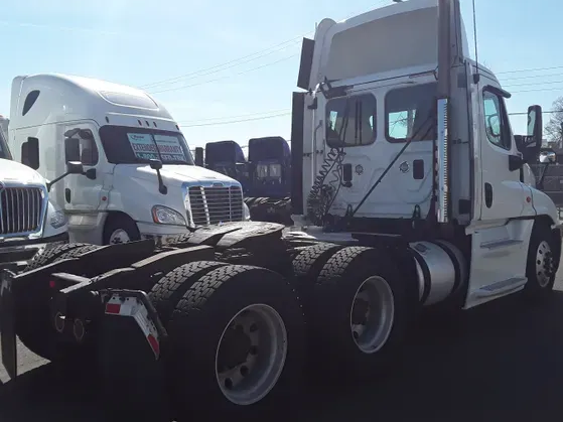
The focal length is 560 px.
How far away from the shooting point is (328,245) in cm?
483

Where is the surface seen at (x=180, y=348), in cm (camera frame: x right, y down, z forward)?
(-57, 78, 323)

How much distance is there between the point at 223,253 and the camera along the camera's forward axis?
4.37 m

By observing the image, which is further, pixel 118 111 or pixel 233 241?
pixel 118 111

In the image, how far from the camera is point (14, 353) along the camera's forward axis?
12.6 feet

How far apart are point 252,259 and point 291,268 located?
0.37m

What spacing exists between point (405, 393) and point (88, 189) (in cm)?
737

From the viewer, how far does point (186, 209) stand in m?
8.95

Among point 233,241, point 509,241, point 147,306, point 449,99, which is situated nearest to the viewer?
point 147,306

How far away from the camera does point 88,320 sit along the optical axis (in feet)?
11.7

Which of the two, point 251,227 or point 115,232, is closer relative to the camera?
point 251,227

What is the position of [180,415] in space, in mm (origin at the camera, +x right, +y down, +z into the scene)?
(-579, 1176, 3277)

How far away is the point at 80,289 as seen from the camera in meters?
3.42

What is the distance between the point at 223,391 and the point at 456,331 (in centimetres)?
350

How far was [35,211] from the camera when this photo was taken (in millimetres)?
7499

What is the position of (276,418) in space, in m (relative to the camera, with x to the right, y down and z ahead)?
(-0.03, 1.40, 3.83)

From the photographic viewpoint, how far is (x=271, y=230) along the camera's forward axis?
4.70 metres

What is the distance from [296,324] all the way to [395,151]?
3.25m

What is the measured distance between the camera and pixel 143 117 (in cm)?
1040

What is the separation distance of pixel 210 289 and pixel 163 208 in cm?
578

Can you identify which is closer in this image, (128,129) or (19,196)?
(19,196)

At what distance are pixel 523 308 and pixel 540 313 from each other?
0.97ft

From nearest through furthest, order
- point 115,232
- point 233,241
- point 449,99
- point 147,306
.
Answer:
point 147,306 → point 233,241 → point 449,99 → point 115,232
